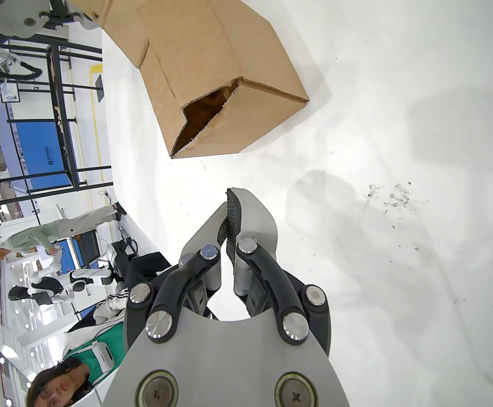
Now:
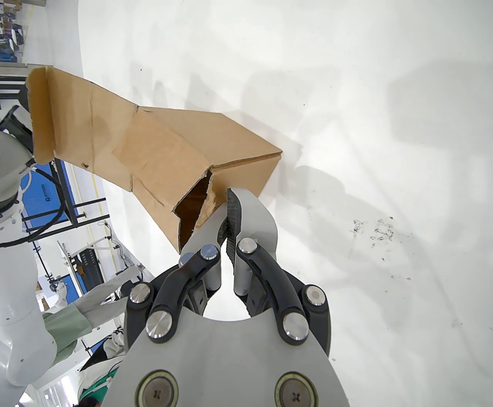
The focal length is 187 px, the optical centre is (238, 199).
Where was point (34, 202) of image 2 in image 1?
[36, 164]
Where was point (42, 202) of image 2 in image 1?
[45, 165]
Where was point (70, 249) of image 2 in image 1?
[68, 215]
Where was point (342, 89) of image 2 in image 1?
[377, 46]
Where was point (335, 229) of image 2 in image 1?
[348, 194]
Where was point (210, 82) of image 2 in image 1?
hidden
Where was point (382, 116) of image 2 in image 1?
[415, 76]
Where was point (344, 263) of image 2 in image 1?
[352, 230]
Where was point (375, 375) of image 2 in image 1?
[366, 348]
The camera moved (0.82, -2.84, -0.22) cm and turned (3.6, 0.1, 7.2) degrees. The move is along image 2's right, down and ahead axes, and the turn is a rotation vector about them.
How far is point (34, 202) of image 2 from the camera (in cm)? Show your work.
Match in image 1: (36, 164)
Lens distortion: too large to triangulate
Estimated depth: about 292.2 cm
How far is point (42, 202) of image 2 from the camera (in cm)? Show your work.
Match in image 1: (45, 165)
Lens distortion: too large to triangulate
Estimated depth: about 300.9 cm
